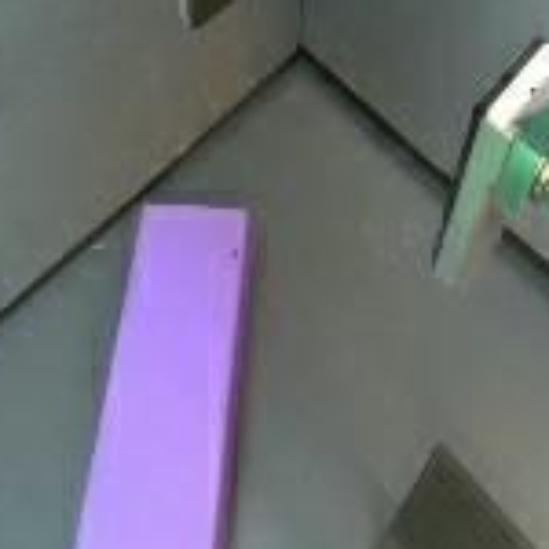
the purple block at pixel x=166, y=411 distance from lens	0.264 meters
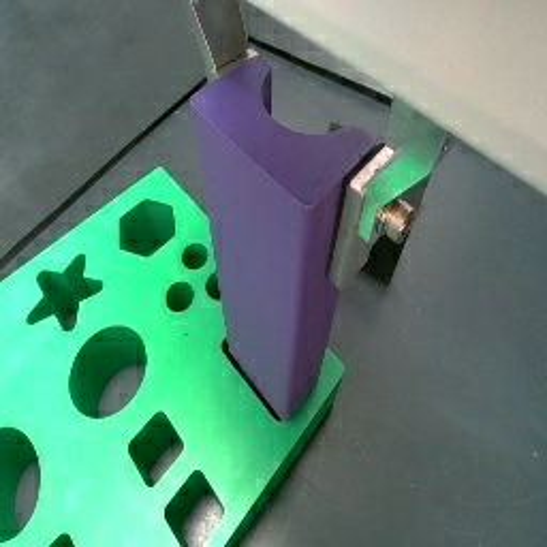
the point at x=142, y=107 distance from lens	0.422 meters
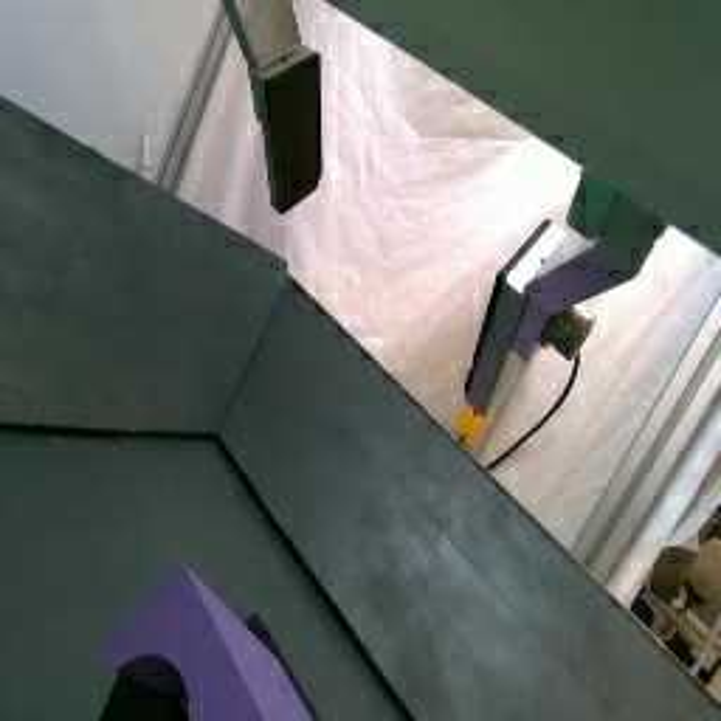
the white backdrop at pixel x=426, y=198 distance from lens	0.677 meters
